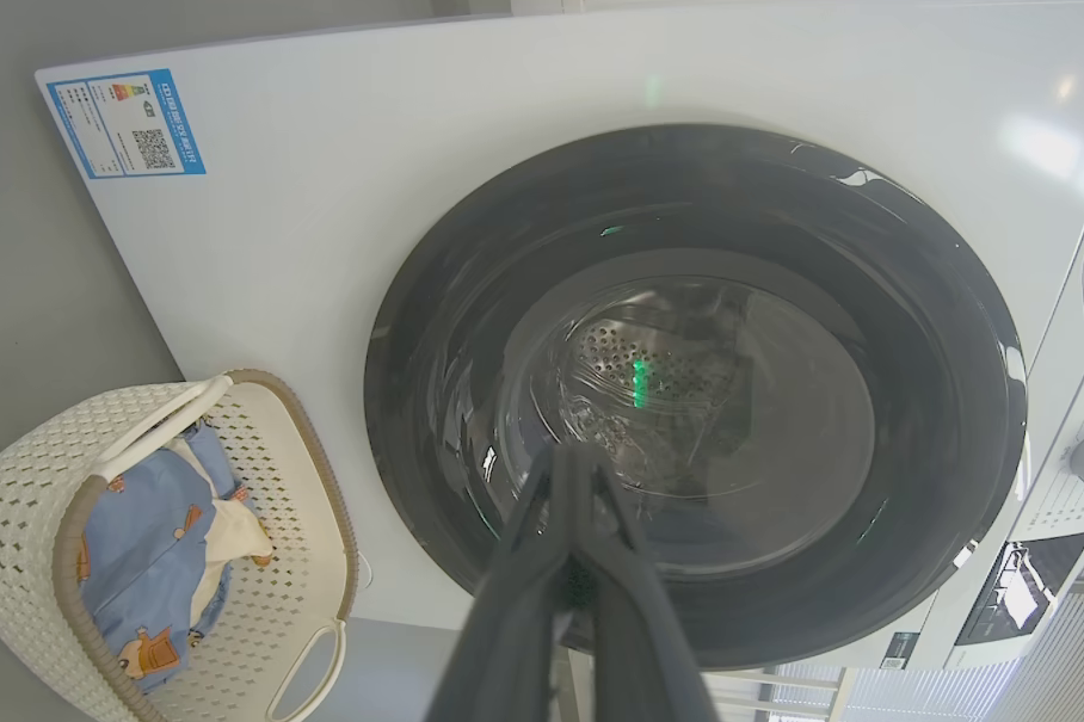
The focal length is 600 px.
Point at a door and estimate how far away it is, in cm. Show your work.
Pixel: (445, 334)
Edge pixels: (390, 285), (1011, 487)
Apparent span = √((1011 - 390)² + (487 - 285)²) = 653 px
Real span ≈ 43.3 cm
Distance = focal length · real span / apparent span = 600 · 43.3 / 653 = 39.8 cm
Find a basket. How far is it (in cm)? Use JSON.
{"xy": [4, 476], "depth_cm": 36.2}
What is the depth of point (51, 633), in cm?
34.9
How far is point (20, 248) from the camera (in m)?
0.407
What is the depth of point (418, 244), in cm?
38.2
